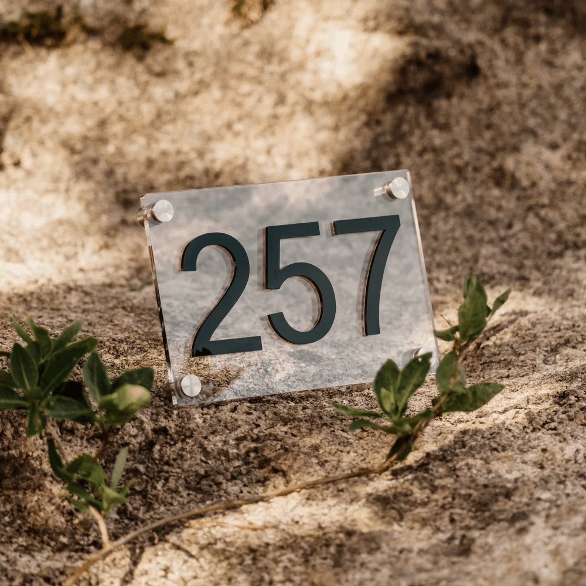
the digit 2 depth value = 54.7 cm
depth of the metal standoff screw at (x=394, y=189) = 57.5 cm
gripper opening for the metal standoff screw at (x=394, y=189) = 1.4 cm
the digit 2 aperture needed = 4.5 cm
